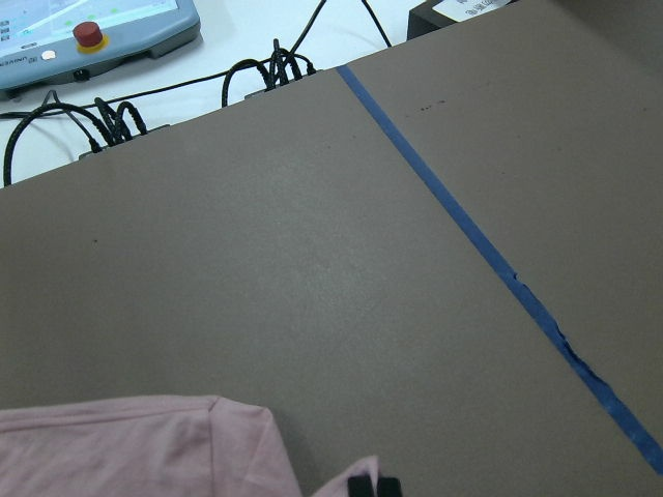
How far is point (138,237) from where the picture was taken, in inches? About 12.1 inches.
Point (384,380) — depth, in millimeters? Depth: 251 millimeters.
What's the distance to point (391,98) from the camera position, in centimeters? Maybe 37.1 centimeters.
